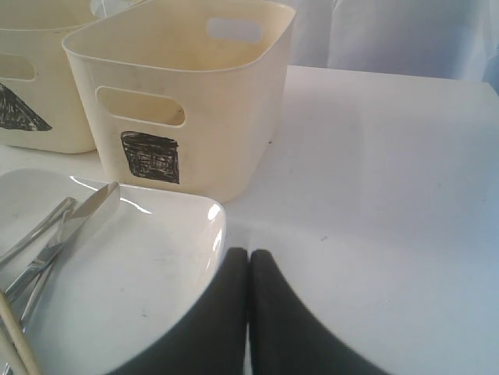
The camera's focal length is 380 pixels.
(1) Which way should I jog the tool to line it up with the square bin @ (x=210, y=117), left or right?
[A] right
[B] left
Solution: [B]
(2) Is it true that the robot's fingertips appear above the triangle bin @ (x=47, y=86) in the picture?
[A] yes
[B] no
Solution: [B]
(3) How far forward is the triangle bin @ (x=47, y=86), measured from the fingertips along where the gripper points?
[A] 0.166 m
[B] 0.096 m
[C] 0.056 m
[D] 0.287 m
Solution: [D]
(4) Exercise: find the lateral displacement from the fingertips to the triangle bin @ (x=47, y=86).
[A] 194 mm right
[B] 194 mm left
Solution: [B]
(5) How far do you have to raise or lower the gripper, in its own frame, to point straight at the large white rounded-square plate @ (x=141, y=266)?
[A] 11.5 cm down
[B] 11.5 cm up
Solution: [A]
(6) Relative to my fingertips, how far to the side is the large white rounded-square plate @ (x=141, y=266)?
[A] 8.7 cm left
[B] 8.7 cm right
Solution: [A]
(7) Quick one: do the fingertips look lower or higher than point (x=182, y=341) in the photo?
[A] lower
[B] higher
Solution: [B]
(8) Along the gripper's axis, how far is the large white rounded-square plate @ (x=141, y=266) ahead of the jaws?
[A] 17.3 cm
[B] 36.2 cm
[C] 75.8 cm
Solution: [A]
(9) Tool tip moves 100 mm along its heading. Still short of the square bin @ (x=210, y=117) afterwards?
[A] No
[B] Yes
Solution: [B]
